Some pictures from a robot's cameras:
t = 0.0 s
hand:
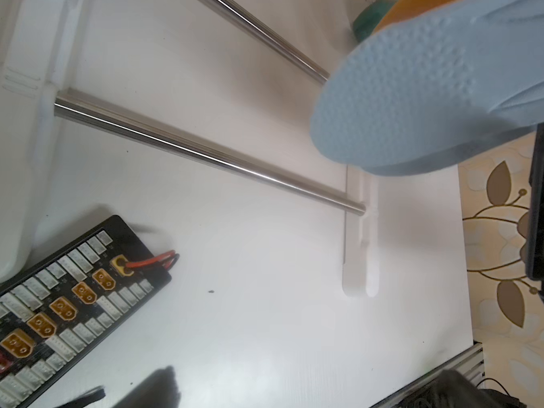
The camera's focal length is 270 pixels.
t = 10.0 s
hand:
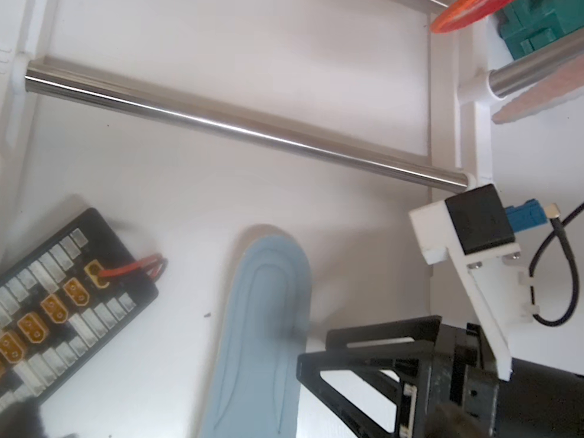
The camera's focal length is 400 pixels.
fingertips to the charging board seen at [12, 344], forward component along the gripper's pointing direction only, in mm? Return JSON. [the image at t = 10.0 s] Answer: {"answer_mm": 96}
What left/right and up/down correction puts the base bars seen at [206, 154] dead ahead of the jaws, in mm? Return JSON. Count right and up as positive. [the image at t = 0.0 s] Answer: {"right_mm": -106, "up_mm": 28}
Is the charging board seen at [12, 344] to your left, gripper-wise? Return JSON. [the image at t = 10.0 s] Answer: {"answer": true}
